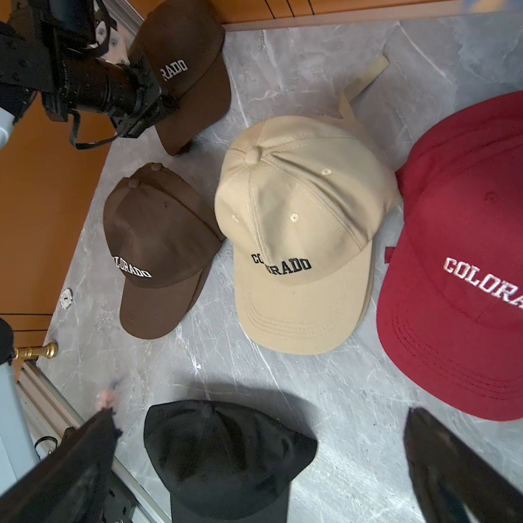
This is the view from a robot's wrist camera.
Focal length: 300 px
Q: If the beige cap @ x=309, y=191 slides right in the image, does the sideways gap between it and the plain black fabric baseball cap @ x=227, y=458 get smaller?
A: no
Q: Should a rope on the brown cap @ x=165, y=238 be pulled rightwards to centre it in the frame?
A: yes
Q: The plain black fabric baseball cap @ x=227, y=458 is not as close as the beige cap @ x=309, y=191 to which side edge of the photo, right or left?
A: right
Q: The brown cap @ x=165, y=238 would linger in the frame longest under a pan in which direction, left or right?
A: left
